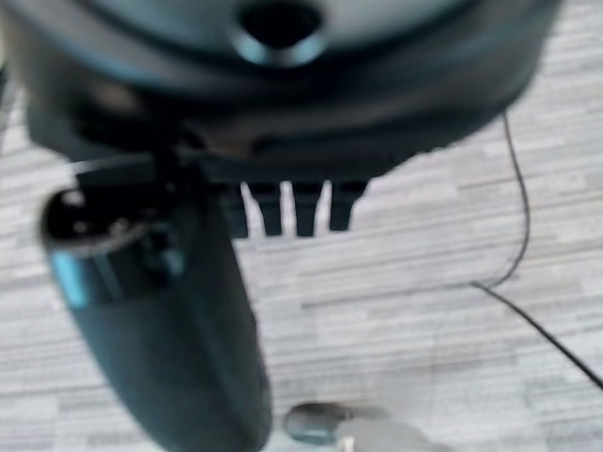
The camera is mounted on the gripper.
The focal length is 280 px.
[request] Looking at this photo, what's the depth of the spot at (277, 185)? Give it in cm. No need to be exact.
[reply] about 10 cm
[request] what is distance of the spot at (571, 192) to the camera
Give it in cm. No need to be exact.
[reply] about 62 cm
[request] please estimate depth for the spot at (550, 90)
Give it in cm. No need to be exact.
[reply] about 70 cm
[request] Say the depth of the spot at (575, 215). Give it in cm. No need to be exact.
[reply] about 61 cm
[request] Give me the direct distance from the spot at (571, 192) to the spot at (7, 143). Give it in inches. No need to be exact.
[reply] about 70 in
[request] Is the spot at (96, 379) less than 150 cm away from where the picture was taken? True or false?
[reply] true
